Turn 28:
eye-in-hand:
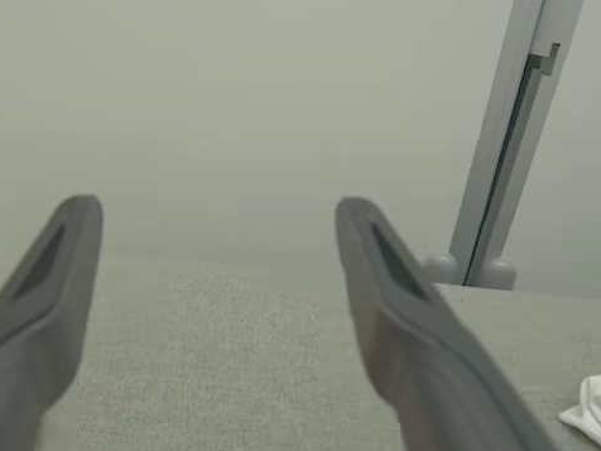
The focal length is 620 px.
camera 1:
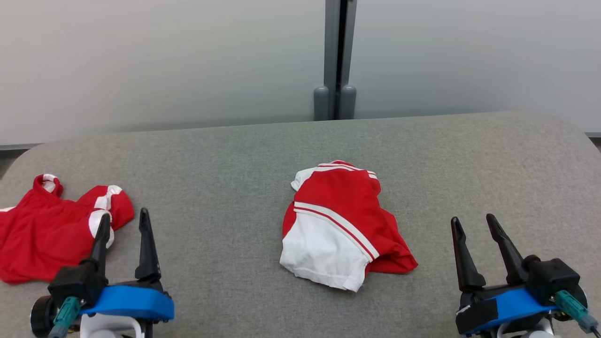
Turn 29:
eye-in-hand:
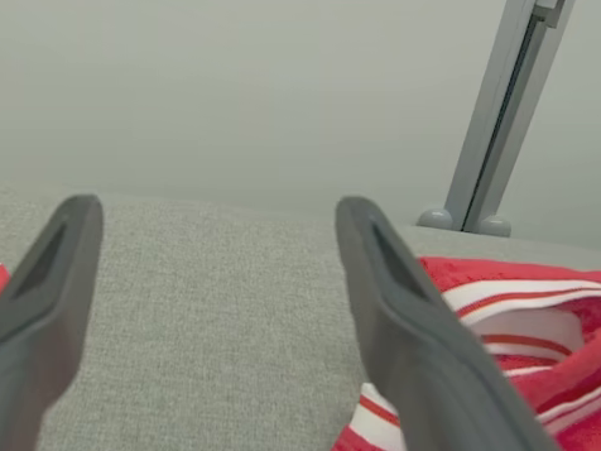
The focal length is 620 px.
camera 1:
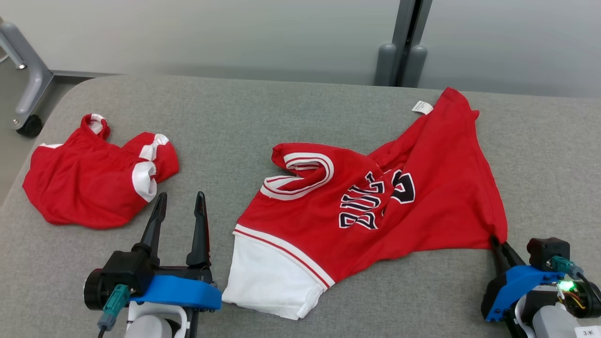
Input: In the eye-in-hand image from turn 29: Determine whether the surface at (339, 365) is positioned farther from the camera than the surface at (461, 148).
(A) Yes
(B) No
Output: B
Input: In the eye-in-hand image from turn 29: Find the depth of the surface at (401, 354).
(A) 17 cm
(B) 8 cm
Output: B
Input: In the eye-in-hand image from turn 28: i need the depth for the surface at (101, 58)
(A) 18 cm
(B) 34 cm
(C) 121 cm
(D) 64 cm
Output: D
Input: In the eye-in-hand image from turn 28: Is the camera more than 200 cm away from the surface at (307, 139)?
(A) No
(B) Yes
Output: A
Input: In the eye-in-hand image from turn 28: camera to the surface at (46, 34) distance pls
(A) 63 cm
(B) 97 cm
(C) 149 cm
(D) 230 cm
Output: A
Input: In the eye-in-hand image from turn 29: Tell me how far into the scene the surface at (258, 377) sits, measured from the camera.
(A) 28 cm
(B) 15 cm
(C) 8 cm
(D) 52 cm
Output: A
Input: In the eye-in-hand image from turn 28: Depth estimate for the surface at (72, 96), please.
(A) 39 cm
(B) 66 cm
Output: B
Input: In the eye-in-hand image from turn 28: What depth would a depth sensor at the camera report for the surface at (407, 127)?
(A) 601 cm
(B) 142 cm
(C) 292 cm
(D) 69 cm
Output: D
